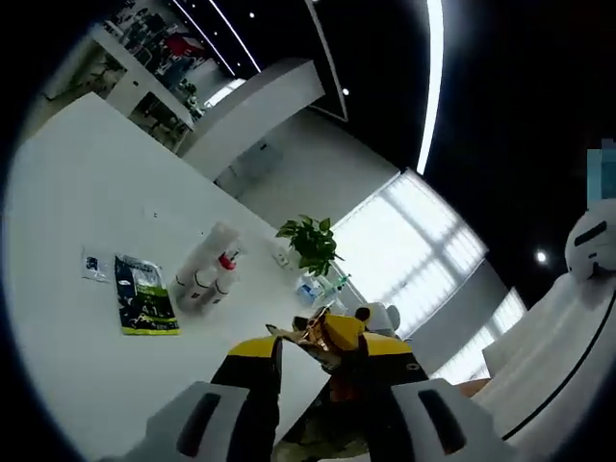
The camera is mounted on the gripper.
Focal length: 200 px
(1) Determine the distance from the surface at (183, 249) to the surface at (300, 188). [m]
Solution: approx 2.60 m
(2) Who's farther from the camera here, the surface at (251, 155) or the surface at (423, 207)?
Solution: The farther one is the surface at (251, 155).
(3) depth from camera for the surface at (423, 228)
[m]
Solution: Depth: 2.45 m.
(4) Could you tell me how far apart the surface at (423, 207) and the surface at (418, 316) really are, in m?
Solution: Roughly 1.45 m.
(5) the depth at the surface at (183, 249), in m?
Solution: Around 0.44 m.
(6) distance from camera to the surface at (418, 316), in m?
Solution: That's 2.18 m.
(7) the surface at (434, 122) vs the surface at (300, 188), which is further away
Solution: The surface at (300, 188) is deeper.
